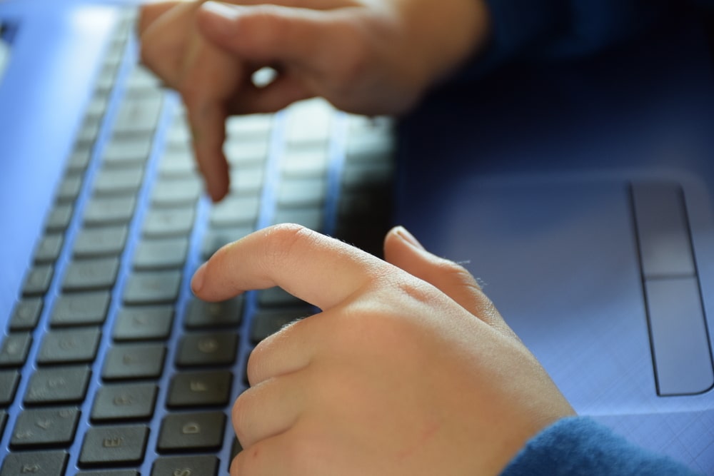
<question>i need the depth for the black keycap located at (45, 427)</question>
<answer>Measured from the camera, the black keycap located at (45, 427) is 25.6 cm away.</answer>
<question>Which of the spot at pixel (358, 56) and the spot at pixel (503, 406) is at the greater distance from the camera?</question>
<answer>Between the spot at pixel (358, 56) and the spot at pixel (503, 406), the more distant from the lens is the spot at pixel (358, 56).</answer>
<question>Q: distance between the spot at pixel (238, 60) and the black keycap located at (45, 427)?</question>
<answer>The straight-line distance between the spot at pixel (238, 60) and the black keycap located at (45, 427) is 11.1 cm.</answer>
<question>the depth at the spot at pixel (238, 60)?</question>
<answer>The spot at pixel (238, 60) sits 31.0 cm from the camera.</answer>
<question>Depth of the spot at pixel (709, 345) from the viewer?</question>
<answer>The estimated depth of the spot at pixel (709, 345) from the camera is 25.1 cm.</answer>
